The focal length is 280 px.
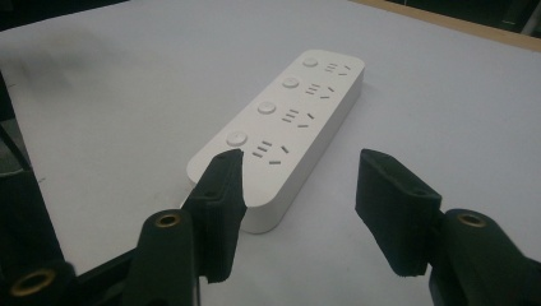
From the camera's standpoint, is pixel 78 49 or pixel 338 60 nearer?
pixel 338 60

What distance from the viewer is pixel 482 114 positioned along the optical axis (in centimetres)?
26.3

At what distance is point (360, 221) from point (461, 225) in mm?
129

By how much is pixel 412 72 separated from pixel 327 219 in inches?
8.98

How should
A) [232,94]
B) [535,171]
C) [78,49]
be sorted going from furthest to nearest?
[78,49]
[232,94]
[535,171]

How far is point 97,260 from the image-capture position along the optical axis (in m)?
0.175

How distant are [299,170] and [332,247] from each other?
0.054 meters

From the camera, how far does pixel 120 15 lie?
48.9 cm

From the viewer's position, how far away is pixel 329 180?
213 mm

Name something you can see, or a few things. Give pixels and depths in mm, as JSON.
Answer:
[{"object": "strip", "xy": [281, 134], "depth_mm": 203}]

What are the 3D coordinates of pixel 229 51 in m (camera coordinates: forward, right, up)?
(0.371, -0.055, 0.136)

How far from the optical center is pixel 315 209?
0.642 ft

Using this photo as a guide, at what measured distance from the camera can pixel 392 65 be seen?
0.331 m

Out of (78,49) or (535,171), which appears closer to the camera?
(535,171)

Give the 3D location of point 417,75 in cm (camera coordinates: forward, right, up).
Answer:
(31.3, 16.8, 8.7)

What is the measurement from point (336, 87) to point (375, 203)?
17.7 centimetres

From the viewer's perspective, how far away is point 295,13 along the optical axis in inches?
18.03

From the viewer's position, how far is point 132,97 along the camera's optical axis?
30.4cm
